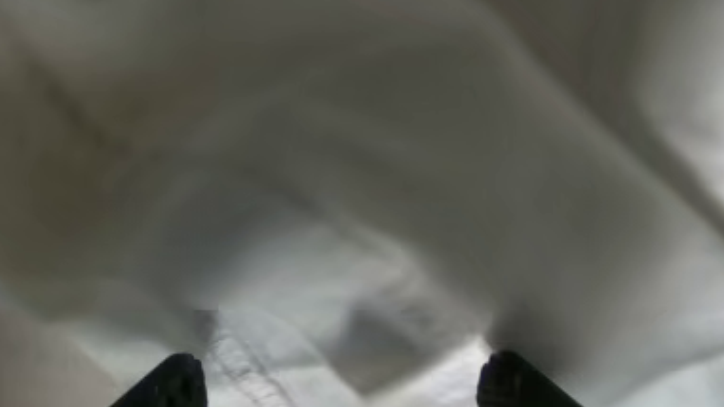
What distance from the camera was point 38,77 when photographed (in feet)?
0.252

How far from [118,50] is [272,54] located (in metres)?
0.020

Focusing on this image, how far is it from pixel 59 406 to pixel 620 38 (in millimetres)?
108

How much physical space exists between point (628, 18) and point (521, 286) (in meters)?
0.047

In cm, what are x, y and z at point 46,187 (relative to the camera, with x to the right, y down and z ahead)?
(-4.3, -0.2, 8.2)

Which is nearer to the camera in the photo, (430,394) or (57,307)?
(57,307)

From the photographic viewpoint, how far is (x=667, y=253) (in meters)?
0.113

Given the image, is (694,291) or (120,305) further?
(694,291)

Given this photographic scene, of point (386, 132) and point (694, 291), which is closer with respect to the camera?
point (386, 132)

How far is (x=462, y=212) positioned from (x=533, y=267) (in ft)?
0.058

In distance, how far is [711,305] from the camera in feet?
0.389

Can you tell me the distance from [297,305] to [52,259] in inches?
1.47

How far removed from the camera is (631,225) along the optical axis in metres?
0.109

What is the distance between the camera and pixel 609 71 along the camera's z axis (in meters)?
0.097

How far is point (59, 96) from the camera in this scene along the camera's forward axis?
0.257 ft

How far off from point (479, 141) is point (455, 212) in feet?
0.039

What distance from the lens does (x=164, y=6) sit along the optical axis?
0.075m

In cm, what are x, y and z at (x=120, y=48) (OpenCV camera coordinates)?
(-3.1, -2.0, 7.7)

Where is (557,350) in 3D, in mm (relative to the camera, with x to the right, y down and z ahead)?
(35, 26, 114)

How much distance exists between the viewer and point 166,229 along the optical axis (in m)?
0.089

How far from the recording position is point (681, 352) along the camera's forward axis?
0.120 meters
